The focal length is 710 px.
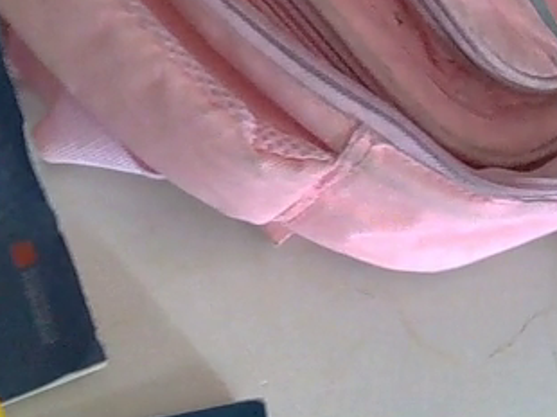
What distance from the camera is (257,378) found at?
0.244m

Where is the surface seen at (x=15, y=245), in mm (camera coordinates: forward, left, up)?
(211, 75, -10)

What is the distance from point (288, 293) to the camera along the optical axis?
0.257 metres

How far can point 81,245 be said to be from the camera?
233 mm

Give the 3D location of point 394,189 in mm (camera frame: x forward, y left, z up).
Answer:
(212, -35, 6)

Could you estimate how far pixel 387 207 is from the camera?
218mm

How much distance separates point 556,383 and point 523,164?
0.326 ft

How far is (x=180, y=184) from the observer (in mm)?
214

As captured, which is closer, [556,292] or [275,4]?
[275,4]

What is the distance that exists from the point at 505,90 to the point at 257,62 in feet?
0.358

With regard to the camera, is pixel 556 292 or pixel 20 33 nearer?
pixel 20 33

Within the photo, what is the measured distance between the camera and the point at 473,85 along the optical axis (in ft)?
0.830

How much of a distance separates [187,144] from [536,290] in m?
0.182

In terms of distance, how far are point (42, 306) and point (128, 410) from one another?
43 millimetres

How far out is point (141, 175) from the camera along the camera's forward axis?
24.6 centimetres

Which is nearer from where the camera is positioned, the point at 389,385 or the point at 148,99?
the point at 148,99

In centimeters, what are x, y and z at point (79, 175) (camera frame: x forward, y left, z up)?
(23.8, 6.4, 1.1)

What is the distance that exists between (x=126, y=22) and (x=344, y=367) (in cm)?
14.1

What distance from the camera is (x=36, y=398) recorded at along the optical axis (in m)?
0.216

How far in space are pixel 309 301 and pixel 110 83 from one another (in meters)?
0.107

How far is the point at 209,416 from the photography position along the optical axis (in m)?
0.213
